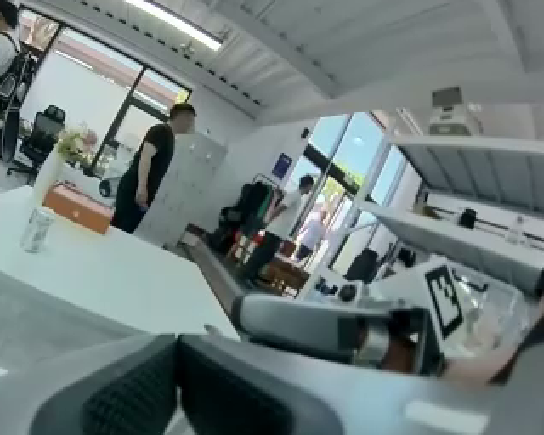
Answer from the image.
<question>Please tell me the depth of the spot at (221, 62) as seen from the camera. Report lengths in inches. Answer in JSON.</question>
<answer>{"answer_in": 134.2}</answer>
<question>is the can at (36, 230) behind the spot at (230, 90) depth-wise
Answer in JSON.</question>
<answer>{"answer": false}</answer>
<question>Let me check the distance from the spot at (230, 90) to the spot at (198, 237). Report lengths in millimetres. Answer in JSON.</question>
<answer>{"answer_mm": 2619}</answer>
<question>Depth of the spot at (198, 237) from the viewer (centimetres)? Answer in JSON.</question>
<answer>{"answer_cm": 441.6}</answer>
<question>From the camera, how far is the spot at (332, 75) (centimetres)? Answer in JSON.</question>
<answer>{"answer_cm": 279.7}</answer>
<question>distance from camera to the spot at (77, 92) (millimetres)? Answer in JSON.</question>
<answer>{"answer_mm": 3066}</answer>
